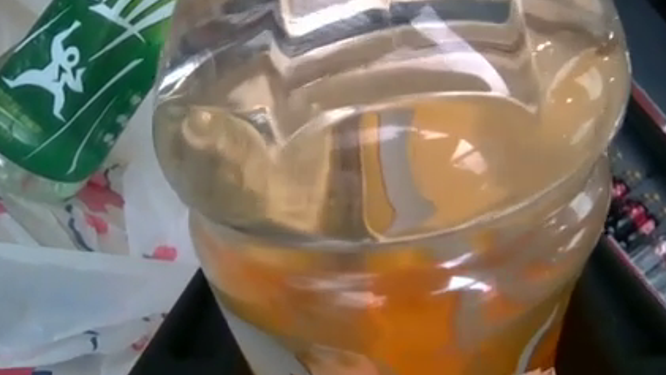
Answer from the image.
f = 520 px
Operator: Give the depth of the surface at (21, 239) relative to the camera. [cm] Just the number.
Robot: 26.2
Operator: which one is more distant the surface at (100, 261) or the surface at (11, 241)
Robot: surface at (11, 241)
Operator: In this image, which is closer: the surface at (34, 314) or the surface at (7, 217)?
Robot: surface at (34, 314)
Operator: How far is the surface at (21, 239) located from the surface at (7, 217) (cm)? Just the number.
Robot: 1.5
Operator: Which sits in front relative to the camera, the surface at (40, 260) or the surface at (151, 10)?
Robot: surface at (40, 260)
Operator: Say how far the surface at (11, 241) is from the surface at (100, 261). [cm] Just the number.
Robot: 7.2
Operator: Please estimate how far the surface at (34, 314) lies from the surface at (151, 10). [cm] Just the number.
Robot: 14.4
